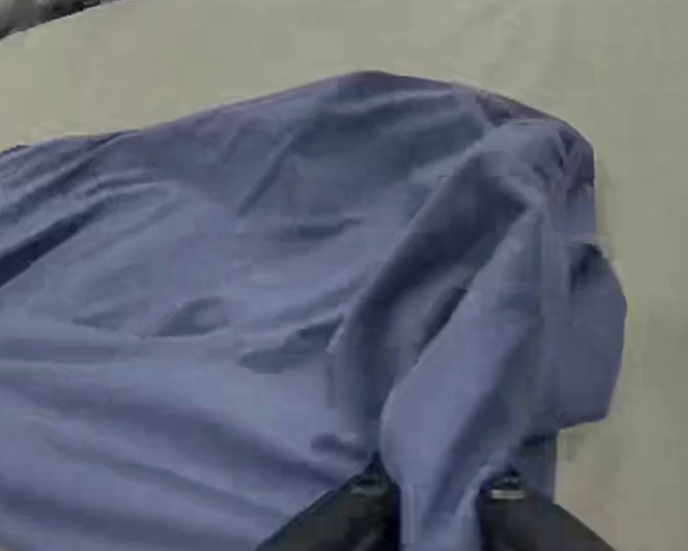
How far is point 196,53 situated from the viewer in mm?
569

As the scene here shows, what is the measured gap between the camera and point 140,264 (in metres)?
0.262

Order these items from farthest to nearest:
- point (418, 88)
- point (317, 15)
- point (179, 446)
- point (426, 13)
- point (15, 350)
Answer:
point (317, 15) → point (426, 13) → point (418, 88) → point (15, 350) → point (179, 446)

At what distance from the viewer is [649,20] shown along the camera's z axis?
0.449 metres

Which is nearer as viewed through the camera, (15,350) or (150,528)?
(150,528)

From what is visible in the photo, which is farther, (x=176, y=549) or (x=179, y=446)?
(x=179, y=446)

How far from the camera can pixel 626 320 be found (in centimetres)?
21.2

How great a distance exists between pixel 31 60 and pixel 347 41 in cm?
66.8

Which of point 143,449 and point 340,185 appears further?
point 340,185

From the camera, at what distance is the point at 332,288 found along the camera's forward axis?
21.9 centimetres

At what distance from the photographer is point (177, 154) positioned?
12.16 inches

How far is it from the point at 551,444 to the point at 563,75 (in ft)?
1.076

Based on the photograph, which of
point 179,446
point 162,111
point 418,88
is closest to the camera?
point 179,446

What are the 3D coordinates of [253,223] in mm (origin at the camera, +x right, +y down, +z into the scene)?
(-48, -27, 268)

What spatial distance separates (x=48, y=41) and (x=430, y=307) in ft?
3.410

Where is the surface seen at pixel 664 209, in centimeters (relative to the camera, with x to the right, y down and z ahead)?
(18.6, -3.7, 25.3)

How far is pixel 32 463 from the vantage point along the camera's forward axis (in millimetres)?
173

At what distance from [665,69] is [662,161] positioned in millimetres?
156

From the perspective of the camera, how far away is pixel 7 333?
231mm

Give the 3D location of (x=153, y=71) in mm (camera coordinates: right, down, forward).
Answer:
(-237, -234, 557)

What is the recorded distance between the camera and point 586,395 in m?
0.186

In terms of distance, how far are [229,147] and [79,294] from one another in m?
0.119

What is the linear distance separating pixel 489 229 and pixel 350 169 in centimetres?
9.4
